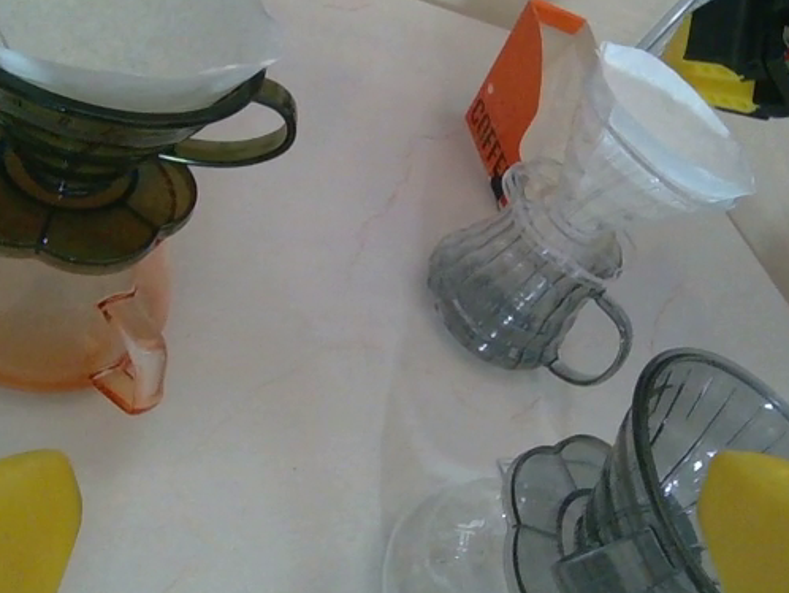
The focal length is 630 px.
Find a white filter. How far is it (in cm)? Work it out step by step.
Location: (651, 156)
Edges: (573, 131), (753, 180)
Span in the image = √((753 − 573)² + (180 − 131)²) = 187 px
Actual span ≈ 9.5 cm
Distance = focal length × actual span / span in the image = 630 × 9.5 / 187 = 32.0 cm
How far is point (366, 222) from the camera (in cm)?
44.2
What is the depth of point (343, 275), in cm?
40.2
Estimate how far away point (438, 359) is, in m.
0.399
